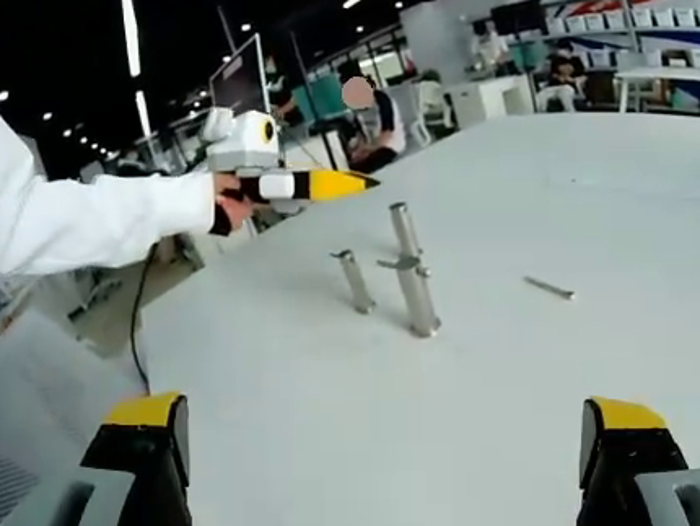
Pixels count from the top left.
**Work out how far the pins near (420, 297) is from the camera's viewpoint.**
25 cm.

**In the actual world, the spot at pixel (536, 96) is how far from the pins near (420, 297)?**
434 cm.

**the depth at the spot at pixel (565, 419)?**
16 cm.

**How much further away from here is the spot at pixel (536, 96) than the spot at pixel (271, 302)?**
299 cm.

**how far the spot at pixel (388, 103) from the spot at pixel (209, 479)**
255 cm.

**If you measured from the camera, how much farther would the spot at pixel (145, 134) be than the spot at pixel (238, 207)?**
372 cm.

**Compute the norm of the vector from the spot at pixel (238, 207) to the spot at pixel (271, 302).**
12 cm.

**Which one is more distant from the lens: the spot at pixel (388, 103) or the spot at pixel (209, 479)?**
The spot at pixel (388, 103).

